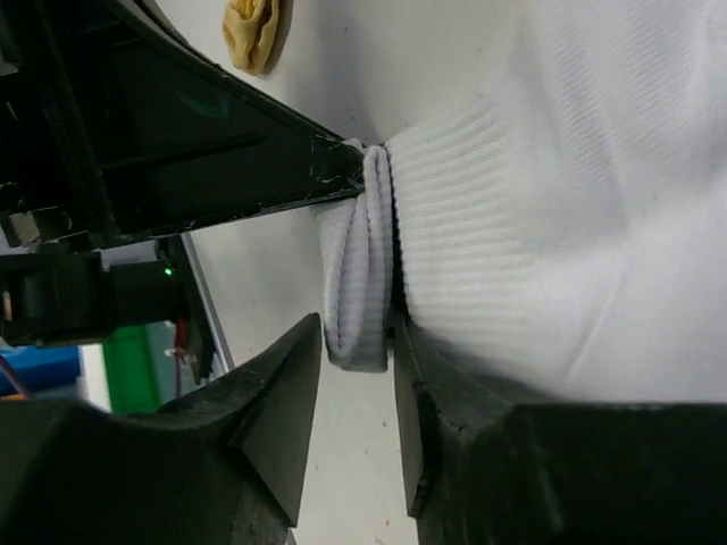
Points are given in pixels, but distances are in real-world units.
### Based on this photo, what's the distance between the spot at (x=400, y=143) and the spot at (x=436, y=111)?
1.6 centimeters

### Less than 30 centimeters from the camera: is that where the spot at (x=436, y=111) is?
A. No
B. Yes
B

### How far back from the lens is the spot at (x=400, y=143)?
A. 13.3 centimeters
B. 3.5 centimeters
C. 6.8 centimeters
A

### Find the distance between the spot at (x=50, y=93) and the camera.
A. 7.0 centimeters
B. 12.4 centimeters
C. 4.0 centimeters
D. 2.3 centimeters
B

### Tell me which of the spot at (x=667, y=47) and the spot at (x=308, y=102) is more distant from the lens.
A. the spot at (x=308, y=102)
B. the spot at (x=667, y=47)
A

### How far is the spot at (x=489, y=400) from me, looking through this camera?
A. 4.0 centimeters
B. 8.1 centimeters
B

